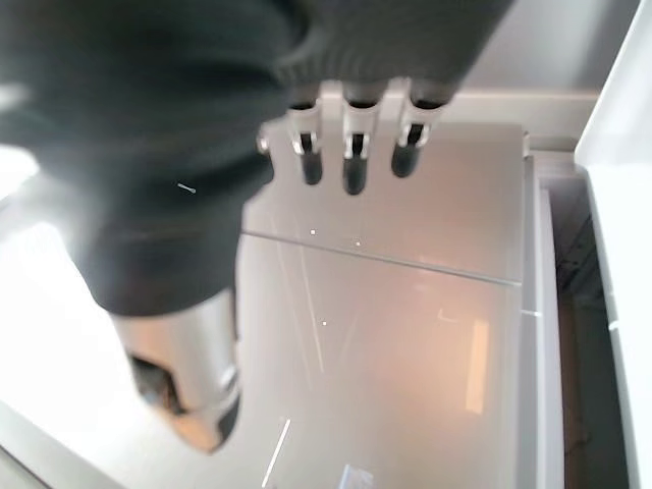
Q1. depth from camera for the surface at (226, 155)
In cm, please. Leave out the unit.
A1. 6.9

Q2. what depth is the surface at (199, 156) at
In cm, please. Leave out the unit.
A2. 6.5

Q3. Which one is farther, camera-wise: the surface at (201, 439) or the surface at (280, 106)?
A3. surface at (201, 439)

Q4. Find the distance between the surface at (222, 164) and the camera. In cm, please. Leave out the unit.
A4. 6.9

Q5. Estimate the camera's range to the surface at (271, 88). In cm, please. Leave out the unit.
A5. 6.6

Q6. So how far away from us is the surface at (282, 42) in this picture (cm)? Leave out the unit.
A6. 6.1

